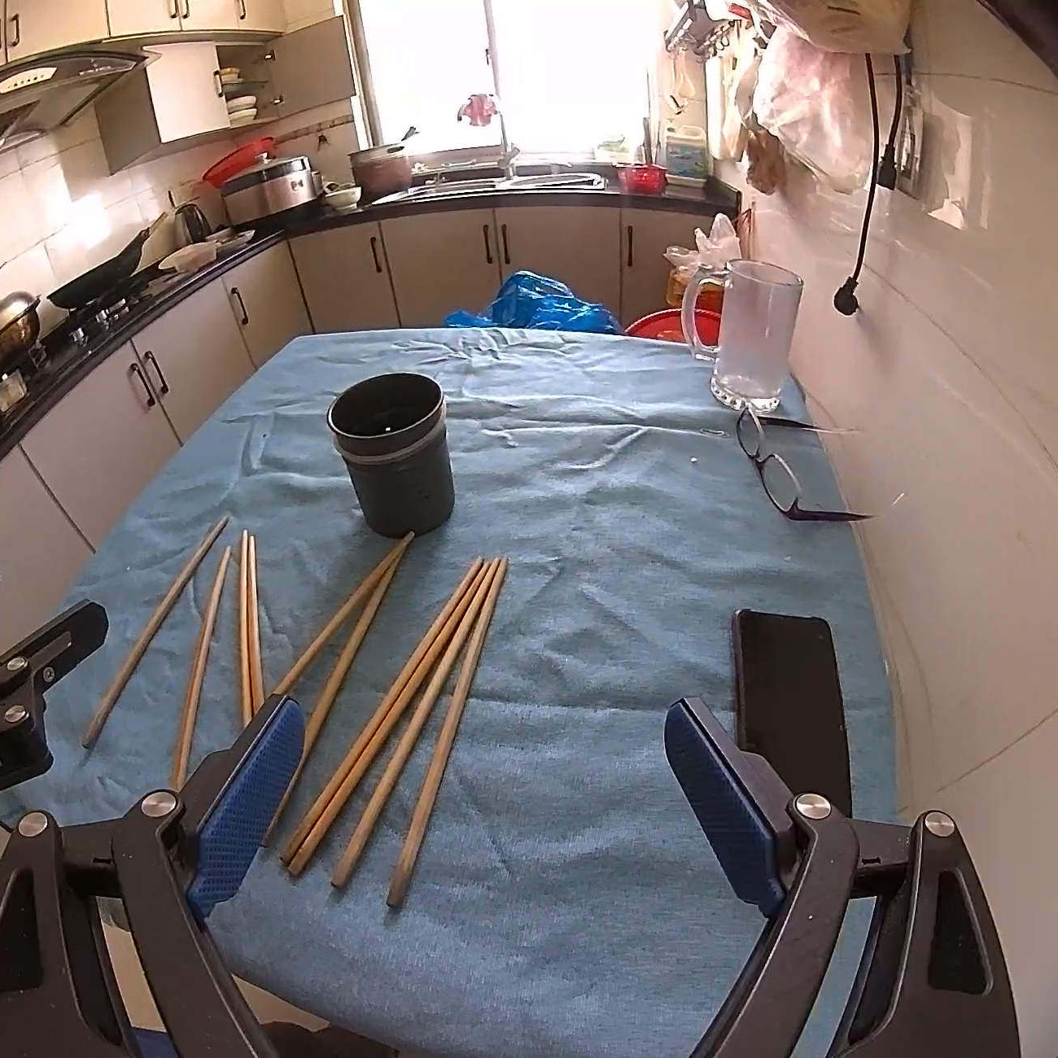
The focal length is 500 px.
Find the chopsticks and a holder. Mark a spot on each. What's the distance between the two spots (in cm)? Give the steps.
Chopsticks: pixel (416, 732), depth ≈ 27.2 cm
Holder: pixel (396, 465), depth ≈ 32.1 cm
Offset in the image plane ≈ 16.1 cm
Depth offset = 32.1 - 27.2 = 4.9 cm
Total distance = √(offset in the image plane² + depth offset²) = √(16.1² + 4.9²) = 16.8 cm
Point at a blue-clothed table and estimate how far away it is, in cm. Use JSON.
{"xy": [615, 504], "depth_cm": 38.1}
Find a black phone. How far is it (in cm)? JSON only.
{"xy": [789, 700], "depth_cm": 25.2}
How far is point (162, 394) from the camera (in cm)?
102.9
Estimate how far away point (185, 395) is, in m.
1.115
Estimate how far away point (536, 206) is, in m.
1.152
